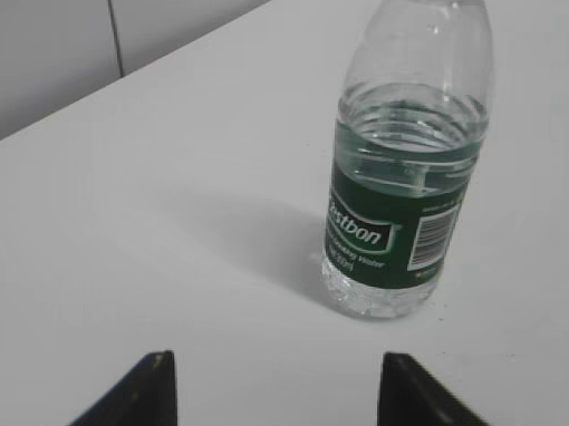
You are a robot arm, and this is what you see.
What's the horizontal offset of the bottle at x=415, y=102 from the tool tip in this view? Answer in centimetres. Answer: Right: 5.2 cm
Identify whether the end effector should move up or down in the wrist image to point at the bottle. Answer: Up
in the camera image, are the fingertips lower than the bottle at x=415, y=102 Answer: Yes
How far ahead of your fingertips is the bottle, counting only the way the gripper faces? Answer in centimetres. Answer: 10.7 cm
